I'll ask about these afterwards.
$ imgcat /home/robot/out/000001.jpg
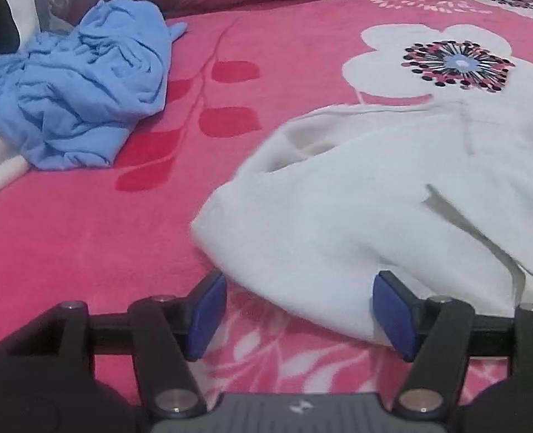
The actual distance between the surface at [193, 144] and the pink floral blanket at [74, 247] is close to 11.3 cm.
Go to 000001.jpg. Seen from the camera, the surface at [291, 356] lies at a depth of 15.5 cm.
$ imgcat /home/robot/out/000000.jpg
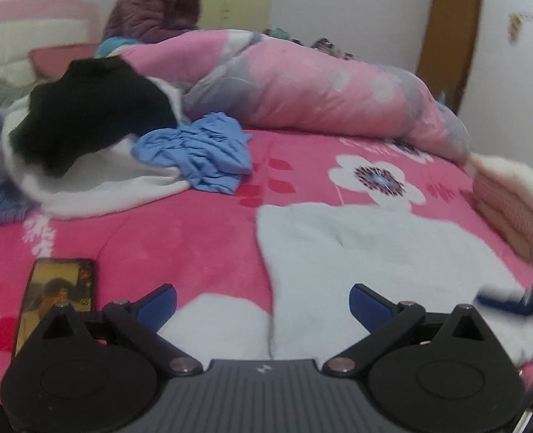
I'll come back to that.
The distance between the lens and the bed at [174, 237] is 28.8 cm.
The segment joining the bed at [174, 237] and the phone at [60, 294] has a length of 14.3 cm.
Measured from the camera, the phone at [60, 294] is 17.8 cm away.
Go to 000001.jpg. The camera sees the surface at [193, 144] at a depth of 27.9 cm.
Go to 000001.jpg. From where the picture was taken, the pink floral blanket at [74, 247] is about 20.4 cm away.
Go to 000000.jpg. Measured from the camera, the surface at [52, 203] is 26.5 cm away.
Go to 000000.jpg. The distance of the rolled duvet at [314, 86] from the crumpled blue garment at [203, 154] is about 40.0 cm.
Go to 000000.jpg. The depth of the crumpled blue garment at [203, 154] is 39.7 cm.
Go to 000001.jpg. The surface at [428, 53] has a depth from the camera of 38.5 cm.
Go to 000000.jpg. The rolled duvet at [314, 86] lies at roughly 62.8 cm from the camera.
